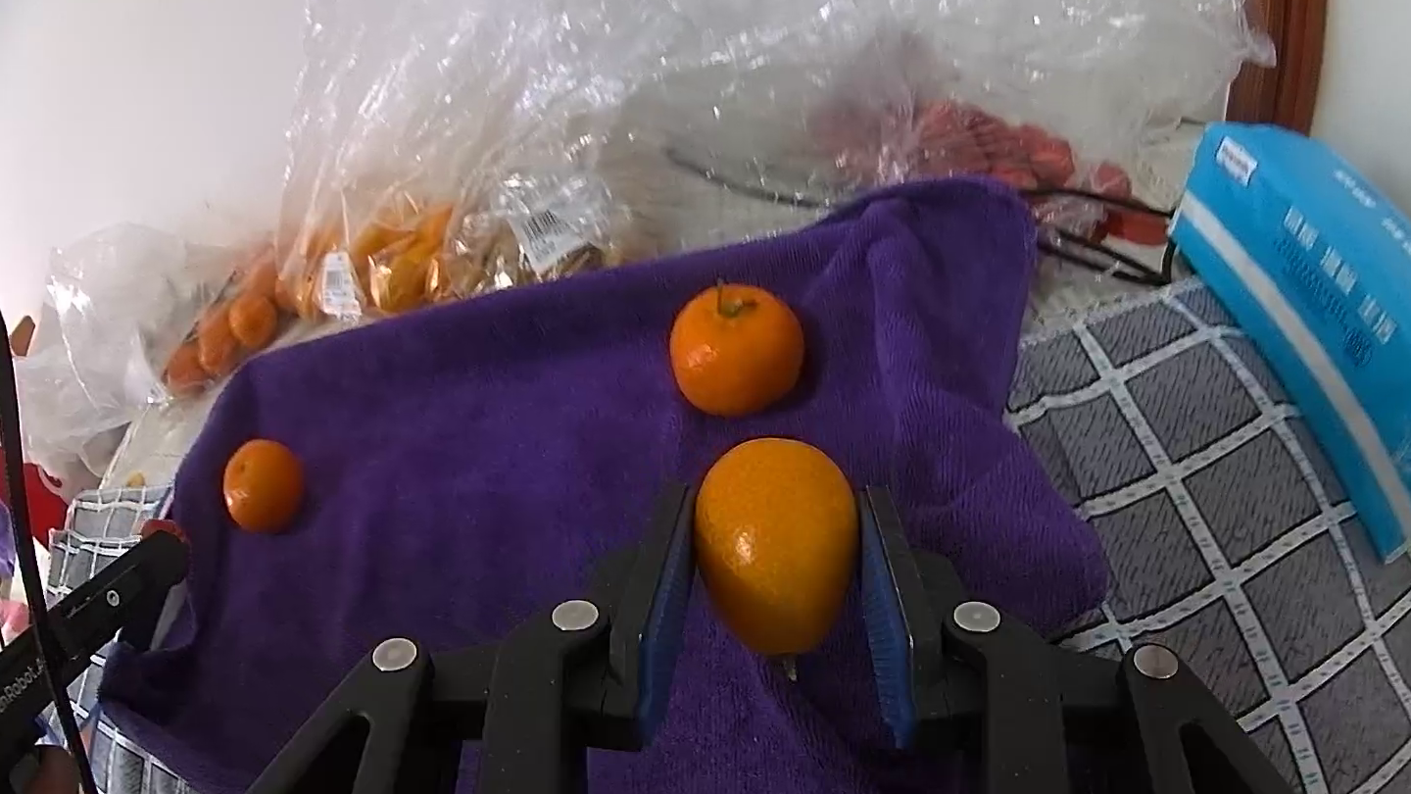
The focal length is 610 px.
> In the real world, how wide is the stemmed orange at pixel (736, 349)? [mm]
It measures about 43 millimeters.
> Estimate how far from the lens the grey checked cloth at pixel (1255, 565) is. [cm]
Its depth is about 11.8 centimeters.
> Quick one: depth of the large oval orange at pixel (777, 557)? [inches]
3.9 inches, roughly.
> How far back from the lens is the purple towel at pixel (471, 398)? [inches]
Looks like 8.9 inches.
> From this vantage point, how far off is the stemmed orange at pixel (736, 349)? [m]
I'd say 0.181 meters.
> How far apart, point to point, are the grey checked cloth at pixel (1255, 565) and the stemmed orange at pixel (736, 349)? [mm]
Straight line: 166 millimeters.
